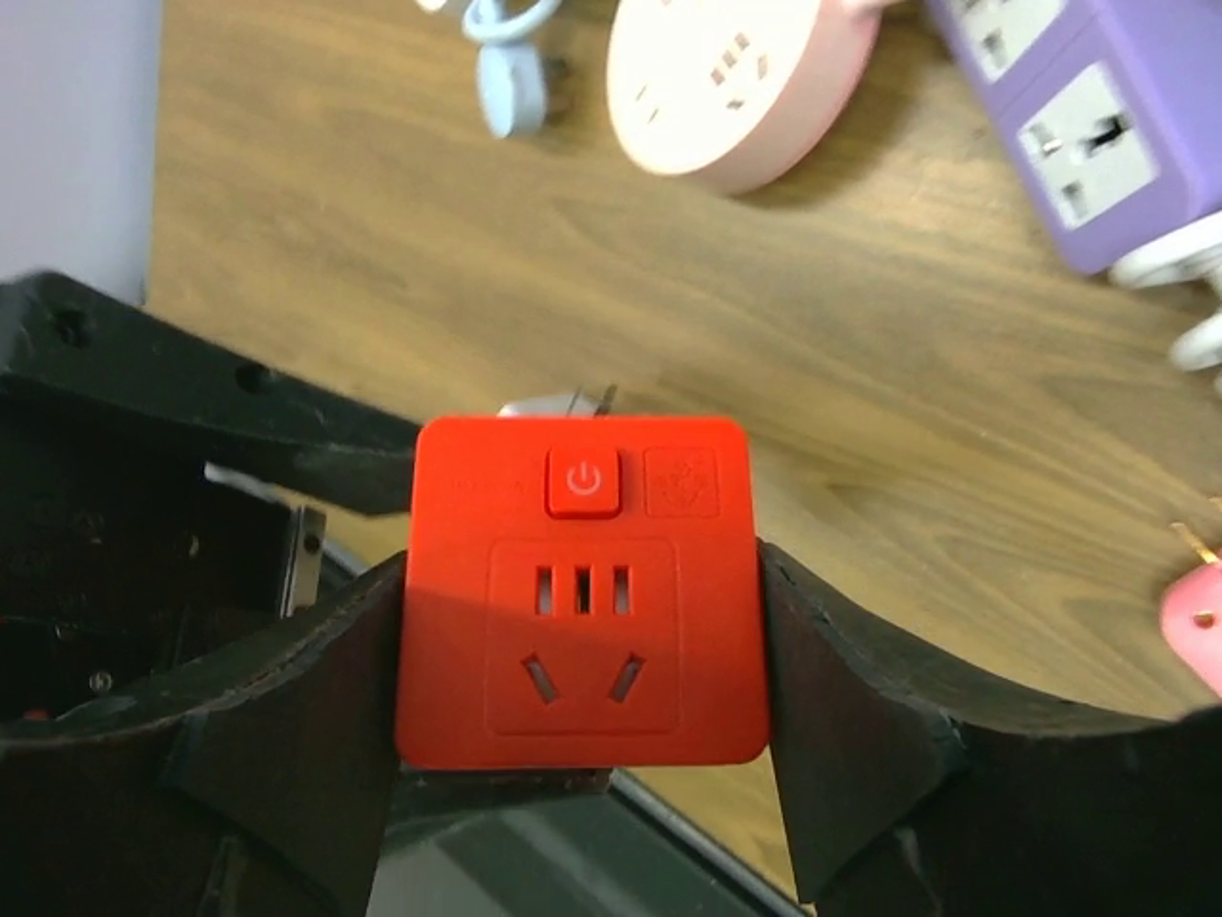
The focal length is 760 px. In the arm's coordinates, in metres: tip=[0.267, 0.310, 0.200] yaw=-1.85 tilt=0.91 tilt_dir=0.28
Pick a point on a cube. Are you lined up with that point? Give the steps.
Cube: pixel (583, 593)
Spot straight below the gripper: (588, 561)
Offset right in the picture ≈ 0.012 m
Offset up in the picture ≈ -0.001 m
Picture right, in the arm's axes = (cos(yaw), sin(yaw)) = (cos(-1.85), sin(-1.85)) = (-0.276, -0.961)
Picture up, in the arm's axes = (-sin(yaw), cos(yaw)) = (0.961, -0.276)
Move = offset right × picture right + offset up × picture up = 0.012 × (-0.276, -0.961) + (-0.001) × (0.961, -0.276) = (-0.004, -0.011) m
New position = tip + move = (0.267, 0.310) + (-0.004, -0.011) = (0.263, 0.299) m
Length of the move = √((-0.004)² + (-0.011)²) = 0.012 m
Lined up (within 0.02 m)? 0.012 < 0.02, so yes
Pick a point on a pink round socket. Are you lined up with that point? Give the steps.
Pink round socket: pixel (736, 77)
Spot straight below the gripper: (588, 561)
Offset right in the picture ≈ -0.024 m (measured parallel to the ground, though from here the point appears right of the landing spot)
Offset up in the picture ≈ 0.126 m
Picture right, in the arm's axes = (cos(yaw), sin(yaw)) = (cos(-1.85), sin(-1.85)) = (-0.276, -0.961)
Picture up, in the arm's axes = (-sin(yaw), cos(yaw)) = (0.961, -0.276)
Move = offset right × picture right + offset up × picture up = -0.024 × (-0.276, -0.961) + 0.126 × (0.961, -0.276) = (0.128, -0.012) m
New position = tip + move = (0.267, 0.310) + (0.128, -0.012) = (0.395, 0.298) m
Length of the move = √(0.128² + (-0.012)²) = 0.129 m
Lined up (within 0.02 m)? 0.129 ≥ 0.02, so no
